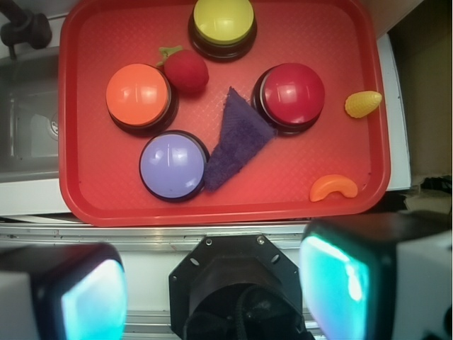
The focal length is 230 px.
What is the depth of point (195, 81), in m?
0.257
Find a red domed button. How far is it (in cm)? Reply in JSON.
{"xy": [290, 95], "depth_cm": 26.0}
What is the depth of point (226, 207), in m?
0.284
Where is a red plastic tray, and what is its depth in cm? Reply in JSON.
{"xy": [85, 202], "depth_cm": 28.1}
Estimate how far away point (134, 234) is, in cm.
27.8
